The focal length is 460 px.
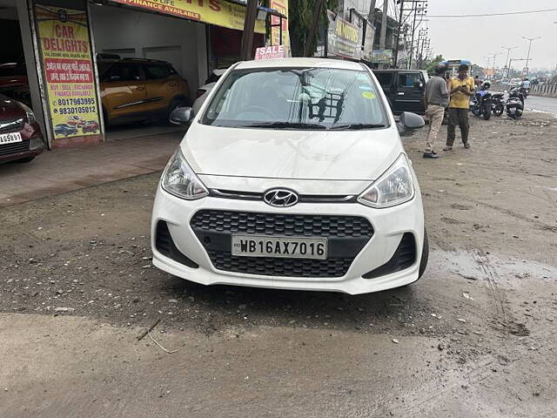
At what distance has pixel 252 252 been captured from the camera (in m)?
2.76

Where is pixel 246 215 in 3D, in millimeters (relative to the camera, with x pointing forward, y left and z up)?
(2725, 186, -38)

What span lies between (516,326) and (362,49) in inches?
999

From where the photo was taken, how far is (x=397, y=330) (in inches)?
112

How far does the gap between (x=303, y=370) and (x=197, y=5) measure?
942cm

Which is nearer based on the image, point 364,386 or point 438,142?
point 364,386

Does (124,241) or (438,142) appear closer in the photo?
(124,241)

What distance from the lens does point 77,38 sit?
8.66 m

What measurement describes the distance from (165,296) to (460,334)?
1.93m

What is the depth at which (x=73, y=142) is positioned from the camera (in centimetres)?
884

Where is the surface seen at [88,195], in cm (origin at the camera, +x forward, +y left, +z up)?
(566, 232, 16)

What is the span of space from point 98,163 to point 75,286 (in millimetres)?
4563

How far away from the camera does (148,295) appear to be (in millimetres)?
3207

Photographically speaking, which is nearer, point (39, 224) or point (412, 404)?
point (412, 404)

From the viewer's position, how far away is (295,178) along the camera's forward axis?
110 inches

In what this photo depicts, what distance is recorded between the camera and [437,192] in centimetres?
629

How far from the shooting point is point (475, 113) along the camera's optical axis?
17438mm

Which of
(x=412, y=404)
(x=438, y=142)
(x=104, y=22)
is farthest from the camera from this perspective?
(x=104, y=22)

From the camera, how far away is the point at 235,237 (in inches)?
108

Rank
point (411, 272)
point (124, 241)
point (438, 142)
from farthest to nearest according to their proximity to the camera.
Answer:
point (438, 142)
point (124, 241)
point (411, 272)

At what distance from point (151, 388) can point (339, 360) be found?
39.3 inches

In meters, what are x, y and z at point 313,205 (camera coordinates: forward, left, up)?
(2.69, -0.20, 0.02)

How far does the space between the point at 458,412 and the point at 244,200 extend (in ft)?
5.09
